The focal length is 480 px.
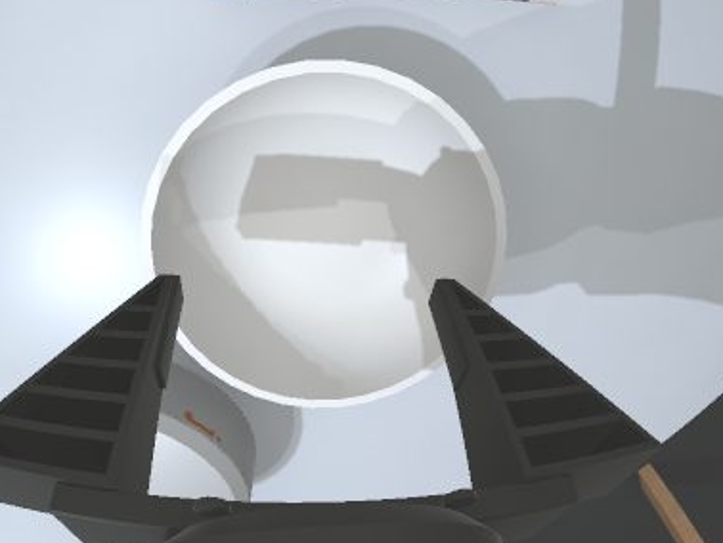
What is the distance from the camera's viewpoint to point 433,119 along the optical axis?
11.6 centimetres

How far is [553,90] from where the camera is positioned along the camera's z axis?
0.453ft

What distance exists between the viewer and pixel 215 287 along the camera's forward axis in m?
0.138

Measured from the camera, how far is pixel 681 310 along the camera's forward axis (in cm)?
18.0

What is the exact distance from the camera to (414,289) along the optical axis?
0.148 metres

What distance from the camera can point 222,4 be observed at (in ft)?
0.383

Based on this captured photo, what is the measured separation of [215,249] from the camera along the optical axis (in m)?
0.137

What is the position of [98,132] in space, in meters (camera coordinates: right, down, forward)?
(-0.080, -0.043, 0.126)

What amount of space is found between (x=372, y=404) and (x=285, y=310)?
54 mm

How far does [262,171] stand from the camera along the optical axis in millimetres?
133

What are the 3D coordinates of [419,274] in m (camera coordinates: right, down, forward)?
(0.018, 0.001, 0.148)

